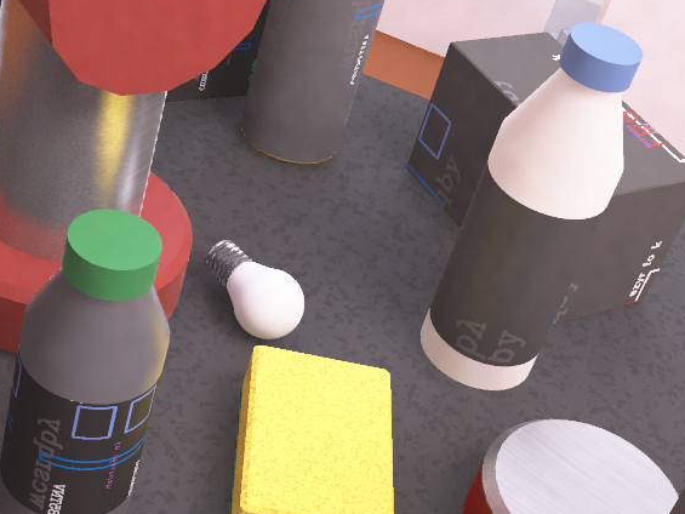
The range from the camera to the bottle at (532, 215) is 23 in.
The camera depth at the bulb at (257, 291) is 24 in.
In this image, the depth of point (498, 413) is roughly 25 in.
